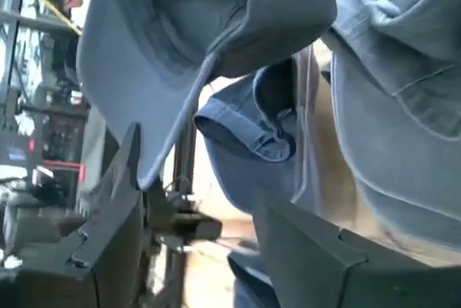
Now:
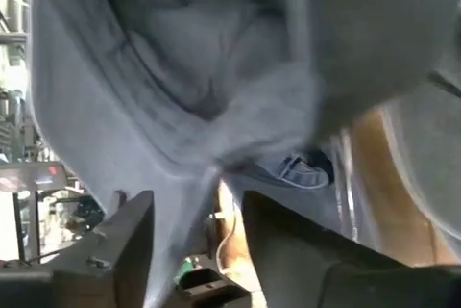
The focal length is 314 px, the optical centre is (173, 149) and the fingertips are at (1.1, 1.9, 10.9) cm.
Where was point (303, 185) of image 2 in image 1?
[270, 158]
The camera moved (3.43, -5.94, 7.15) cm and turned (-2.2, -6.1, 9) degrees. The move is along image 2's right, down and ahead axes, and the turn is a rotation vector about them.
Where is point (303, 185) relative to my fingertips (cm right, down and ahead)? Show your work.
In image 1: (270, 158)
Lens distortion: small
Without the rotation = (270, 158) rotated by (2.2, 6.1, -9) degrees = (307, 127)
Disparity in y = 127 − 185 = -58 px
Pixels from centre = 127 − 149 = -22 px
Depth = (focal length × move down − pixels from centre × move ahead) ÷ disparity = (314 × (-5.94) − (-22) × 7.15) ÷ (-58) = (-1865.16 − (-157.3)) ÷ (-58) = -1707.86 ÷ (-58) = 29.4 cm
Right of the camera = (x − centre x) × depth ÷ focal length = (303 − 173) × 29.4 ÷ 314 = 12.2 cm
Down from the camera = (y − centre y) × depth ÷ focal length = (185 − 149) × 29.4 ÷ 314 = 3.4 cm
Offset = (right, down, depth) − fingertips = (12.2, 3.4, 29.4) − (1.1, 1.9, 10.9) = (11.1, 1.5, 18.5) cm
Would closing now pinch that exact spot? no
